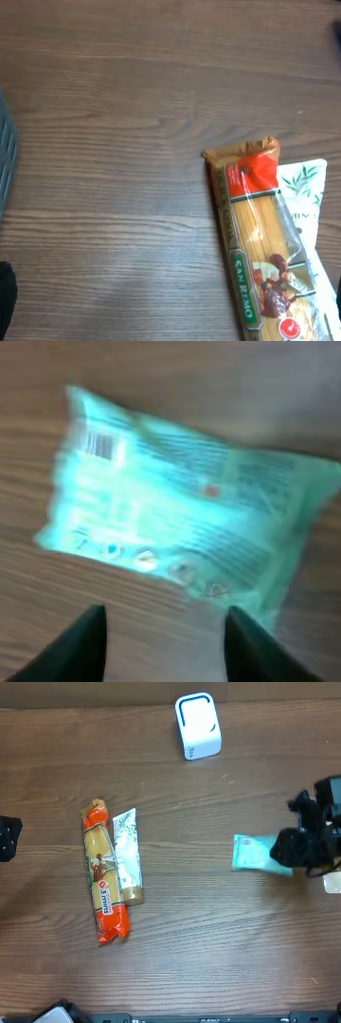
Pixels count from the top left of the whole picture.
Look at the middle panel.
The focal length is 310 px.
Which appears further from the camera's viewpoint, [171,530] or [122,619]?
[122,619]

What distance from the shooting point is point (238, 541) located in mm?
150

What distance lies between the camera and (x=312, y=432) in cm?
13.2

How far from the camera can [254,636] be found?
2.83 inches

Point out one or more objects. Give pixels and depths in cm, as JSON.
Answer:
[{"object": "teal packet", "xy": [182, 511], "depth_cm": 15.5}]

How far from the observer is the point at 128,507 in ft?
0.544

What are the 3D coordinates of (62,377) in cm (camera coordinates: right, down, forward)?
(-6.0, -7.5, 16.9)

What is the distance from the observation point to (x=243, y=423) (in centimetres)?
14.1

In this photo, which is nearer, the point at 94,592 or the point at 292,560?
the point at 292,560

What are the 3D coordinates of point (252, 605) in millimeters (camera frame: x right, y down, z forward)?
(41, 47, 155)

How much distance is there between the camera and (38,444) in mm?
184

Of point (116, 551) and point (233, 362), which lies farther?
point (116, 551)

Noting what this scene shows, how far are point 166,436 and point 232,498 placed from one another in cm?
4.5

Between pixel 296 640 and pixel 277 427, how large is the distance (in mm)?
103

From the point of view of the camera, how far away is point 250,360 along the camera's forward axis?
0.440 feet

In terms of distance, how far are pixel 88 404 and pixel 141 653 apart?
0.488 feet

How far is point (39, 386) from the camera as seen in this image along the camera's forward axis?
0.175 m

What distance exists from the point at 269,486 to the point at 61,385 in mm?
125
